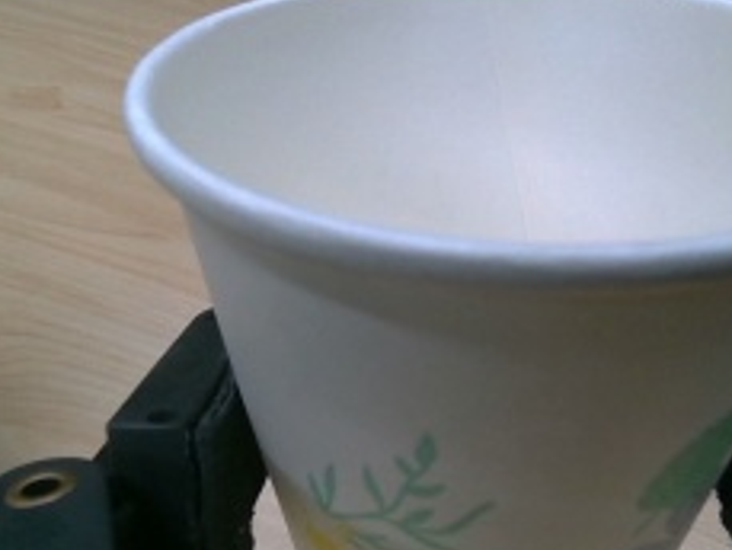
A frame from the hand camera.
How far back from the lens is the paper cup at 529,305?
4.2 centimeters

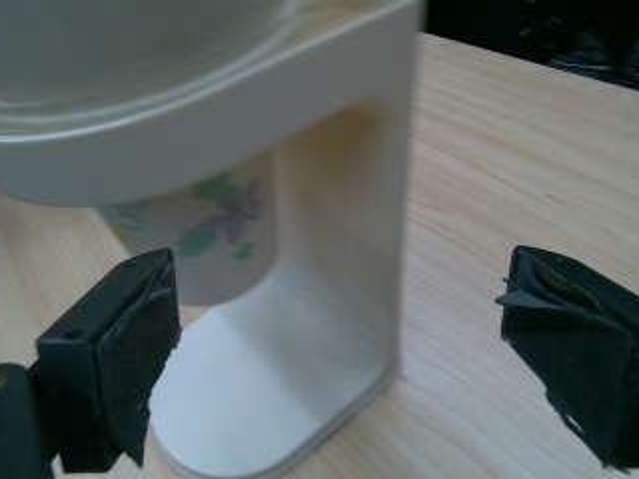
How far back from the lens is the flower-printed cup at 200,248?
13.4 centimeters

